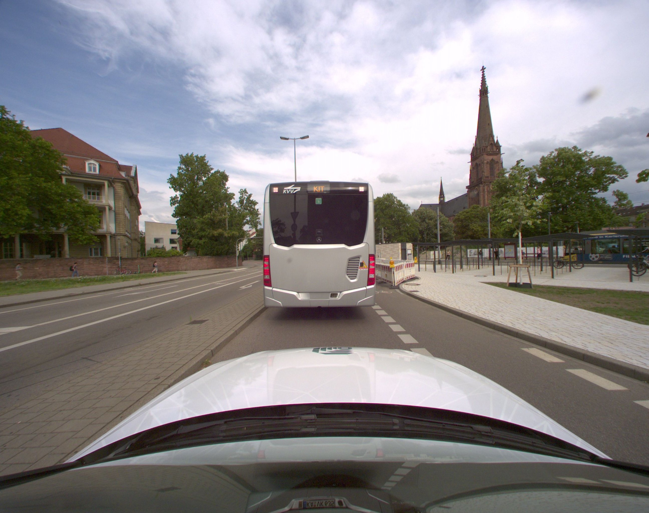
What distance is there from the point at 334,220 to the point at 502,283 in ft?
41.0

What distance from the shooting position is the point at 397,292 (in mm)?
10058

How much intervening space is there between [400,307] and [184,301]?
8.11m

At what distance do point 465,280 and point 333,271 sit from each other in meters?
11.4

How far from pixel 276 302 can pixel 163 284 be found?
18012 millimetres

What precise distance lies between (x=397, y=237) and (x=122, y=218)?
65.3 metres

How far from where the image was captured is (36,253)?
115 ft

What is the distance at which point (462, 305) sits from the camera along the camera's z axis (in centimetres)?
669

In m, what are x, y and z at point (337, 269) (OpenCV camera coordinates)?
(0.18, 0.31, 5.28)

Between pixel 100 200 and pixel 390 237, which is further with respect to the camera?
pixel 390 237

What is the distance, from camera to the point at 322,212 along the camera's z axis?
5288mm

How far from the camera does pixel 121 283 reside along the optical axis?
64.8 ft

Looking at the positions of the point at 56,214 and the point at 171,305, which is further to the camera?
the point at 56,214

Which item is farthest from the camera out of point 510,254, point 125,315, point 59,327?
point 510,254

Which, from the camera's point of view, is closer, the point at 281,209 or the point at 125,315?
the point at 281,209

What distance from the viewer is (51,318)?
7.66 metres

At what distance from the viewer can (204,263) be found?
40.9 m

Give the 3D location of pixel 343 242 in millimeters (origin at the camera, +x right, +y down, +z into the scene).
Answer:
(331, -274, 5379)

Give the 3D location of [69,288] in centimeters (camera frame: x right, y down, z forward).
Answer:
(-1723, 222, 1611)

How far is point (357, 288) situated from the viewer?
5.34 meters

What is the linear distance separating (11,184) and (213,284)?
25.2 metres

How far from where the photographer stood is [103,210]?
39506 millimetres

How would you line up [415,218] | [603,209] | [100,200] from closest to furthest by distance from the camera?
[100,200] → [603,209] → [415,218]
